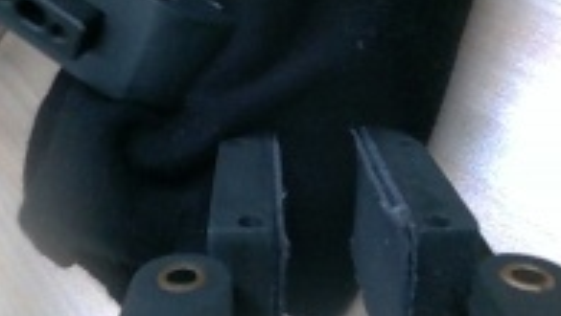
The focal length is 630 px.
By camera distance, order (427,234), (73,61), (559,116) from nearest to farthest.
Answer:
(427,234)
(73,61)
(559,116)

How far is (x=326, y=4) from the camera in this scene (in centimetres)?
10.2

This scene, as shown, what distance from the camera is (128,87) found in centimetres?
8.8

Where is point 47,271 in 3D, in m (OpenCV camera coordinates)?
(-0.057, 0.028, 0.153)

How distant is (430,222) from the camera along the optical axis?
0.233ft

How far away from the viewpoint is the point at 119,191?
104 mm

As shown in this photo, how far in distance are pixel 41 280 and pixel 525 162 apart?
0.374 feet

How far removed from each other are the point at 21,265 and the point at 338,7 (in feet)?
0.35

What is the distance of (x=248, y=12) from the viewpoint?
3.99 inches

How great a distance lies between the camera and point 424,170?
82 mm

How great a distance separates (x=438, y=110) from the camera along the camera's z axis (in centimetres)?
11.9

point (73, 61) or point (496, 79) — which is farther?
point (496, 79)

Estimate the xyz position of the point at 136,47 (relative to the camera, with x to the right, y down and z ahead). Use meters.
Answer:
(-0.019, -0.015, 0.083)

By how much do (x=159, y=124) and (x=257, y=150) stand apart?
0.02m

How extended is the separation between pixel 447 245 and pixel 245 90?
3.8 cm

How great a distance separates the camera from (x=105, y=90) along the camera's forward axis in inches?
3.55

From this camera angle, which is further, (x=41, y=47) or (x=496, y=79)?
(x=496, y=79)

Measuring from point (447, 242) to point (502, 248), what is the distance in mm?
43

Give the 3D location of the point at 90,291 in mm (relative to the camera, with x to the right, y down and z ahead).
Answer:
(-44, 31, 145)

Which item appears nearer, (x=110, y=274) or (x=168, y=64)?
(x=168, y=64)

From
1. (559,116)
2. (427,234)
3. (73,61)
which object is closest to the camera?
(427,234)

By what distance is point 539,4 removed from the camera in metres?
0.12
